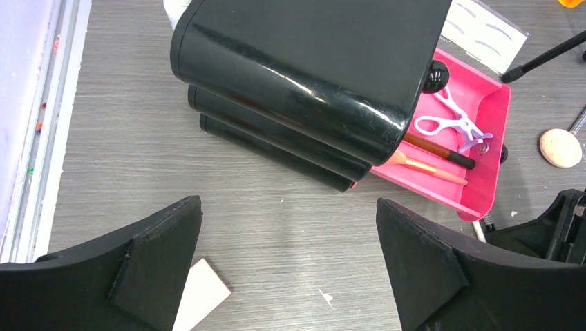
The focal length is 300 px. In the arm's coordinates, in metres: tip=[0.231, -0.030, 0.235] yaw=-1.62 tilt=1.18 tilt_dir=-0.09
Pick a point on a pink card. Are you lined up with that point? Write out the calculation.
Pink card: pixel (200, 296)
Going straight down, the gripper lands at: (272, 237)
Gap right in the picture ≈ -0.080 m
Gap up in the picture ≈ -0.067 m
Picture right, in the arm's axes = (cos(yaw), sin(yaw)) = (cos(-1.62), sin(-1.62)) = (-0.049, -0.999)
Picture up, in the arm's axes = (-sin(yaw), cos(yaw)) = (0.999, -0.049)
Move = gap right × picture right + gap up × picture up = -0.080 × (-0.049, -0.999) + (-0.067) × (0.999, -0.049) = (-0.063, 0.083) m
New position = tip + move = (0.231, -0.030) + (-0.063, 0.083) = (0.168, 0.053) m
Distance to move = √((-0.063)² + 0.083²) = 0.104 m
Lined up (within 0.02 m)? 0.104 ≥ 0.02, so no
